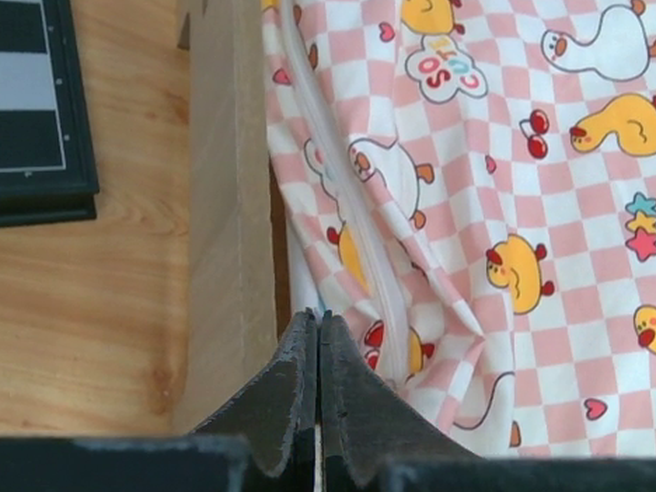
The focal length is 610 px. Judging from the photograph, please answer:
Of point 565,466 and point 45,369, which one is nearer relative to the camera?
point 565,466

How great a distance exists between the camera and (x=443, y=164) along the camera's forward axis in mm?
282

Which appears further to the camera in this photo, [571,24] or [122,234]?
[122,234]

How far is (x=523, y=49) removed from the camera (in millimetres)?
313

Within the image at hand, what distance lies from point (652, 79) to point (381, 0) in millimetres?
146

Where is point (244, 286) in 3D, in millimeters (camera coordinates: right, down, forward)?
(-29, 14, 212)

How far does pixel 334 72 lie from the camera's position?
27.1cm

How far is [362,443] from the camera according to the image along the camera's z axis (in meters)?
0.075

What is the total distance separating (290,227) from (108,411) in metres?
0.140

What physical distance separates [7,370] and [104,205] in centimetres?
10.7

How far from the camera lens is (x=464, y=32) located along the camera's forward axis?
0.310m

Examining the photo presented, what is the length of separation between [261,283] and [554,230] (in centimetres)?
15.2

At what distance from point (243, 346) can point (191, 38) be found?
0.845ft

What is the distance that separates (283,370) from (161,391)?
9.80 inches

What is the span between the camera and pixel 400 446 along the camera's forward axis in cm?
7.4

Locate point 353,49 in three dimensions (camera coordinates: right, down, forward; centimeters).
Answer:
(1.2, -8.9, 27.5)

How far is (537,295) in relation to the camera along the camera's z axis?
279 millimetres

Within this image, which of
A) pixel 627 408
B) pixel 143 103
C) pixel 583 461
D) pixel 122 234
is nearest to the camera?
pixel 583 461

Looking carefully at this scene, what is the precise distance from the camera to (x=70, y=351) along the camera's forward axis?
1.054ft

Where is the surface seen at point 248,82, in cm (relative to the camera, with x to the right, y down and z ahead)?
(-3.2, -6.6, 24.6)

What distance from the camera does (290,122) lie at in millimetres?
282

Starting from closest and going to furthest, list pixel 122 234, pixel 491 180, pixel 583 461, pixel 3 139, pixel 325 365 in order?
1. pixel 583 461
2. pixel 325 365
3. pixel 491 180
4. pixel 3 139
5. pixel 122 234
